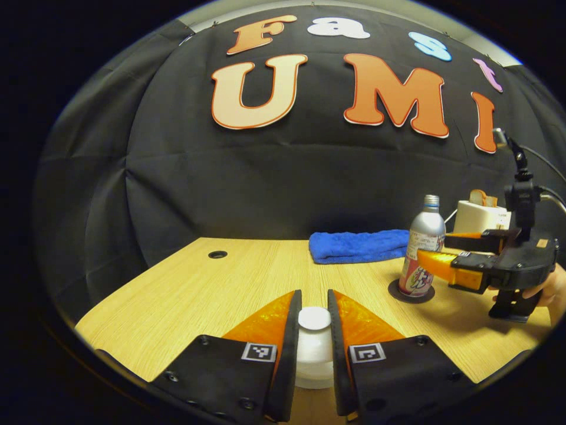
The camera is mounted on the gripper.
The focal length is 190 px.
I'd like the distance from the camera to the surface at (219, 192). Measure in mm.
575
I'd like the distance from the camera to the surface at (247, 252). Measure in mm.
527
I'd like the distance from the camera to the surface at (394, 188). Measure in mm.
485
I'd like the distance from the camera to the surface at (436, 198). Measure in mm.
216
